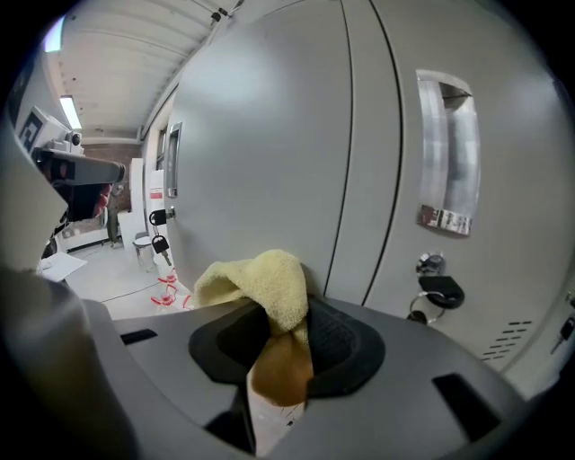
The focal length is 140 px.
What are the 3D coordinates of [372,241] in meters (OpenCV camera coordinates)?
(0.051, 0.008, 0.075)

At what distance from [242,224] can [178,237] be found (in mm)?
138

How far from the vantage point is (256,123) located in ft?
0.304

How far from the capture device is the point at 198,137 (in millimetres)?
125

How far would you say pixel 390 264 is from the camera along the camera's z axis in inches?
2.82

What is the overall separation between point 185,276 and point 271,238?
192 mm

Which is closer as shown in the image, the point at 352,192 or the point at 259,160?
the point at 352,192

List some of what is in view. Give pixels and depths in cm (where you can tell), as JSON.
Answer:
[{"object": "lock", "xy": [437, 292]}, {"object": "cloth", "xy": [261, 282], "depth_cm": 9.2}]

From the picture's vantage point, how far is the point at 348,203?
0.078 m

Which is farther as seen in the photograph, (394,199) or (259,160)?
(259,160)

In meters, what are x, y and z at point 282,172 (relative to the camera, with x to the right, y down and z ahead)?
(-0.004, -0.040, 0.092)

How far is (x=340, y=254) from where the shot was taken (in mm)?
85

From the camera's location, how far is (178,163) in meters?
0.147

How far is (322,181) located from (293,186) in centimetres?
2.0

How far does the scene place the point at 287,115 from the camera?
82mm

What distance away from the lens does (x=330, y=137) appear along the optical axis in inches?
2.89

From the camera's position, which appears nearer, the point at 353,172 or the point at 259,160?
the point at 353,172

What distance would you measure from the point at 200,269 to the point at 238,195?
0.396 ft
